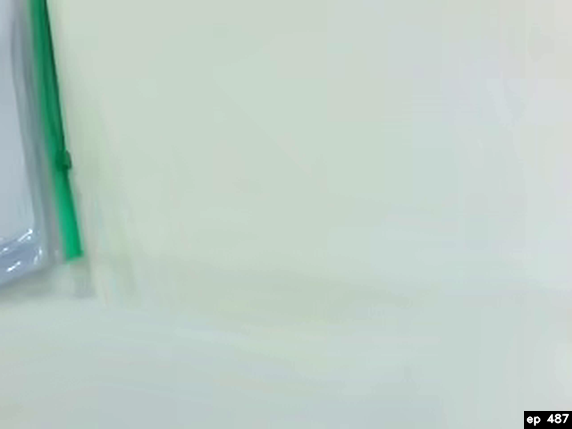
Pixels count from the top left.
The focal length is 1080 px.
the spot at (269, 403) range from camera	19.9 in
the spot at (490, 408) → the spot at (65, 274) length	8.6 in
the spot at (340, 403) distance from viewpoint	19.9 in
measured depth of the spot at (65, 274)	21.5 in
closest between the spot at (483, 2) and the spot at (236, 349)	the spot at (236, 349)
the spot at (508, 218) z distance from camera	22.2 in
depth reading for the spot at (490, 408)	19.9 in
